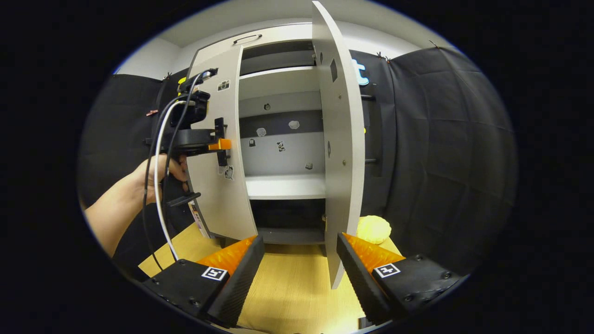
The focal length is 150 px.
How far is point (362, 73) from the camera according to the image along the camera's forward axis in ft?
2.151

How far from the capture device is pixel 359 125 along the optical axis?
0.124m

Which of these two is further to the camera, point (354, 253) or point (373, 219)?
point (373, 219)

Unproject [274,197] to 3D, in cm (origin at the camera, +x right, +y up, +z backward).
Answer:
(-6.5, -8.4, -39.6)

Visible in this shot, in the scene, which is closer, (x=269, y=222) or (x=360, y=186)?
(x=360, y=186)

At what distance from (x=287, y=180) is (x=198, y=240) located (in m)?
0.558

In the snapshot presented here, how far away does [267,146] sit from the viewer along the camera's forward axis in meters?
0.608

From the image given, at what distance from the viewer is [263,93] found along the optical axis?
0.516 meters

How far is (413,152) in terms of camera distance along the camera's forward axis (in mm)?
686

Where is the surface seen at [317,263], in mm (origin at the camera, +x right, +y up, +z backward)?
(68, -369, -426)

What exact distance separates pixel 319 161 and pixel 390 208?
628 mm

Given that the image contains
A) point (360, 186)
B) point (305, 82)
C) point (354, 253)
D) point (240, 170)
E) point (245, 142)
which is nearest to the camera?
point (354, 253)

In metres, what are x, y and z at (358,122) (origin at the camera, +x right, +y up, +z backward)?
(0.056, 0.050, -0.123)

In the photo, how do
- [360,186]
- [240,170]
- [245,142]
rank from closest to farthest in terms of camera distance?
[360,186], [240,170], [245,142]

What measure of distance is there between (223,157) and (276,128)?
0.365 meters

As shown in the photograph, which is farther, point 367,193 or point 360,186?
point 367,193

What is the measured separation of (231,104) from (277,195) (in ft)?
0.925

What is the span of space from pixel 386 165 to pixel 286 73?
756 mm

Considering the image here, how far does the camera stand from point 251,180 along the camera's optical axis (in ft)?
1.834

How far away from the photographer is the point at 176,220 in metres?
0.738

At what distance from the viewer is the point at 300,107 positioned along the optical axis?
1.822 ft

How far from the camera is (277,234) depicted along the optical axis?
0.477 m

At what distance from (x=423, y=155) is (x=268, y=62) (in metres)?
0.990
